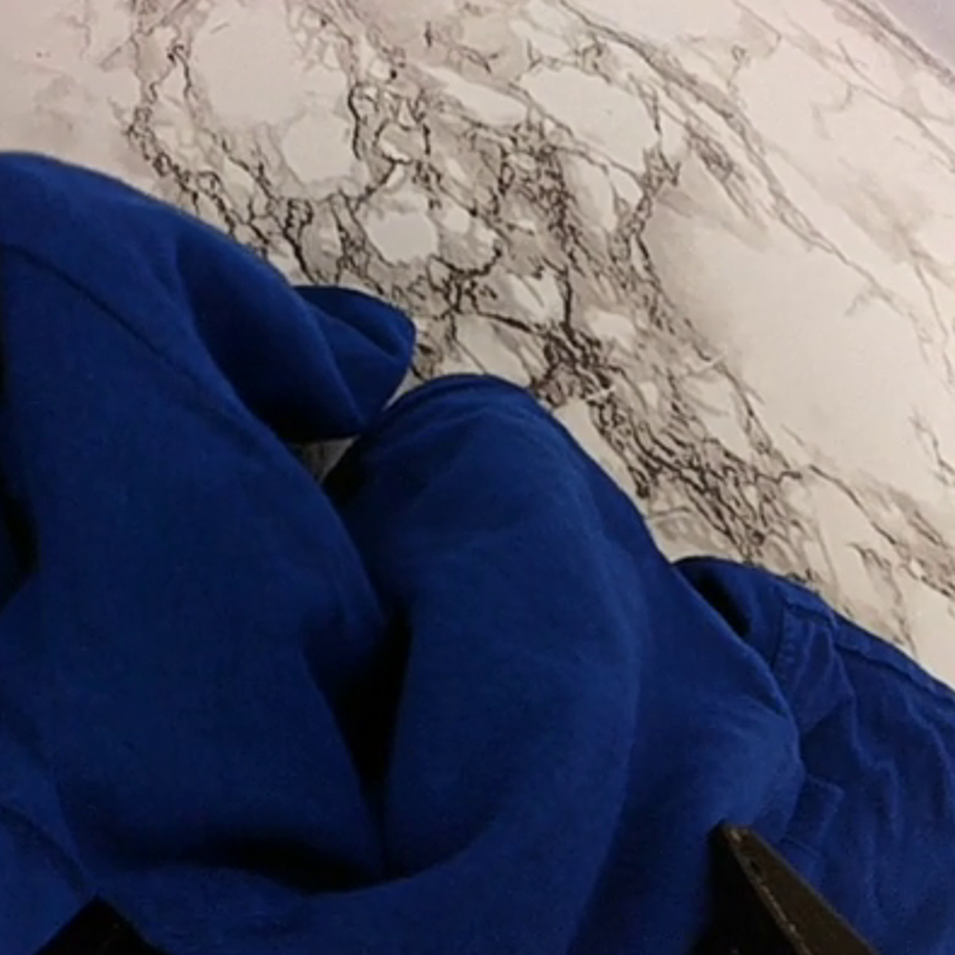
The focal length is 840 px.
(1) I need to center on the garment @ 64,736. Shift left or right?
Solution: Left
